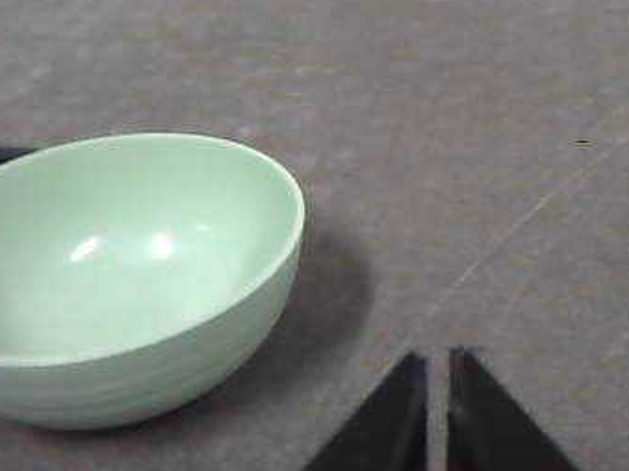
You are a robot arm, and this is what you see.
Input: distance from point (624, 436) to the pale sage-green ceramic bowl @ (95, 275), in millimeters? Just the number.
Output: 218
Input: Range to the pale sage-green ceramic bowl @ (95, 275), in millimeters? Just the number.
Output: 365
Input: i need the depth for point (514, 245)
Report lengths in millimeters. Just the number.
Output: 369
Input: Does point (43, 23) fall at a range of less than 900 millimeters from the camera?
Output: Yes
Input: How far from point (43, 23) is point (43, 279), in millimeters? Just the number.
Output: 340
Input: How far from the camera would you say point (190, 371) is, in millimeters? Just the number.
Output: 272
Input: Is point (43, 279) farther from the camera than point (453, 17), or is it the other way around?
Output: point (453, 17)
